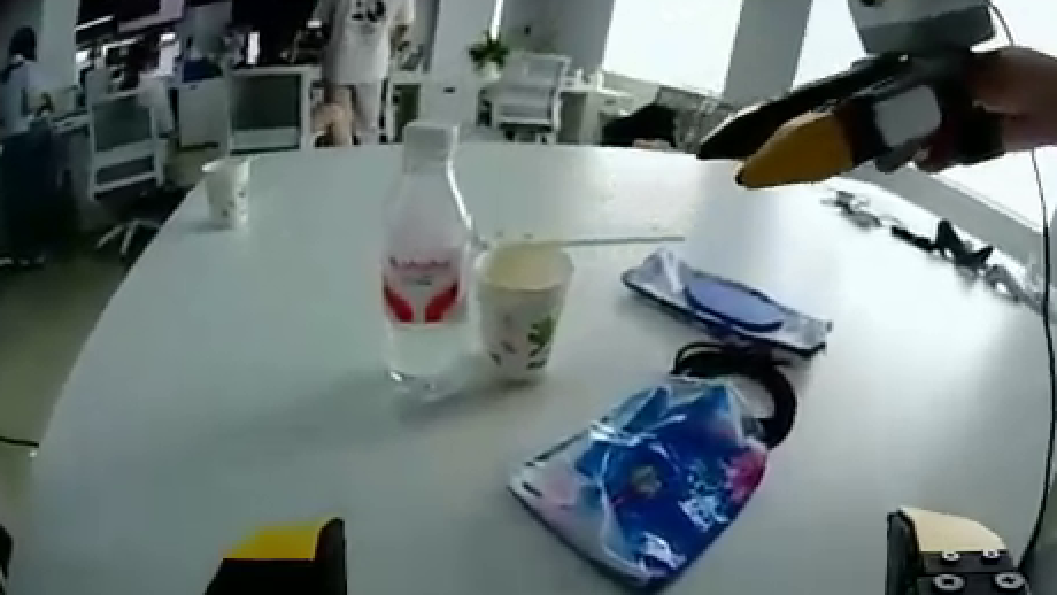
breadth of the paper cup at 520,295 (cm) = 5
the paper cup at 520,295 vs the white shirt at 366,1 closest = paper cup
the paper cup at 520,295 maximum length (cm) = 10
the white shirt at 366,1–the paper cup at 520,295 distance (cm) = 251
